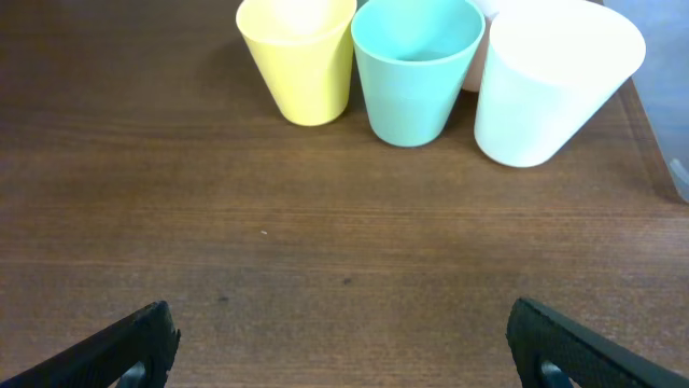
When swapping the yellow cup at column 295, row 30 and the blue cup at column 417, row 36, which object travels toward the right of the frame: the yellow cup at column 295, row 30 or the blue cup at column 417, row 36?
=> the yellow cup
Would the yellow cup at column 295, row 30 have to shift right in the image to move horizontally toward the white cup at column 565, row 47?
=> yes
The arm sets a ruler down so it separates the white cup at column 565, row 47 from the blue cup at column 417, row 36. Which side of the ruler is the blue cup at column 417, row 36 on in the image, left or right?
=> left
